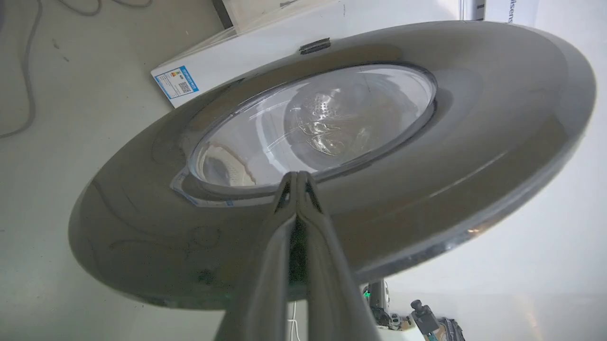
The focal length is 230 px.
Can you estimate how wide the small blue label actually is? It measures about 68 millimetres.
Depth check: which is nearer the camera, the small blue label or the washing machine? The nearer one is the washing machine.
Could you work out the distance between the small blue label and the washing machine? About 335 millimetres apart.
